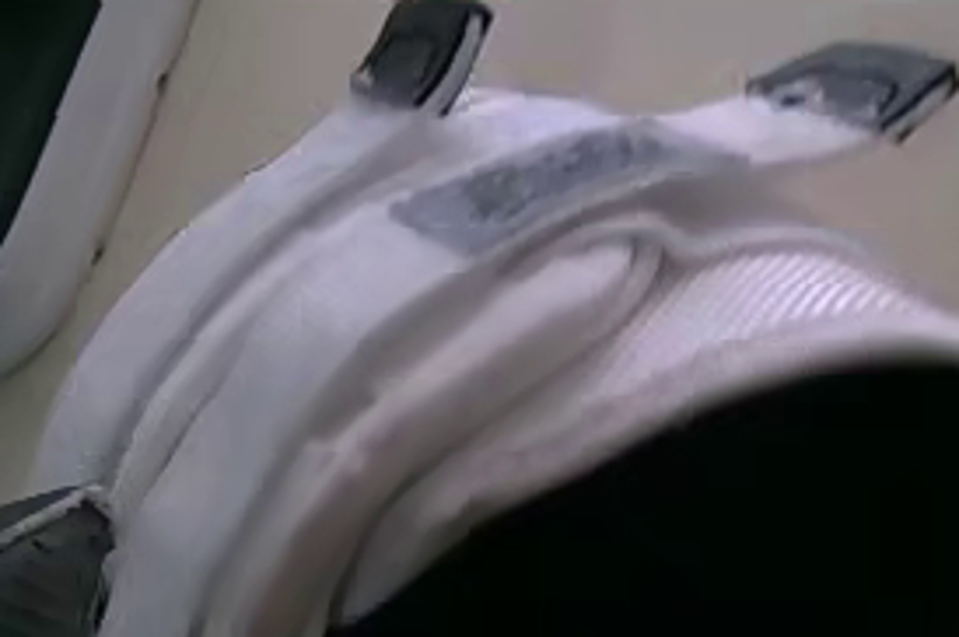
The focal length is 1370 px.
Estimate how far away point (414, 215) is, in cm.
13.2
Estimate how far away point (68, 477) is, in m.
0.146
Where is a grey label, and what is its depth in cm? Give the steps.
Position in the image: (558, 176)
Endpoints: (421, 231), (678, 139)
Size in pixels = √((678 - 421)² + (231 - 139)²) = 273 px
Actual size ≈ 2.7 cm
Distance = focal length · actual size / size in pixels = 1370 · 2.7 / 273 = 13.5 cm
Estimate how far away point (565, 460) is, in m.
0.114
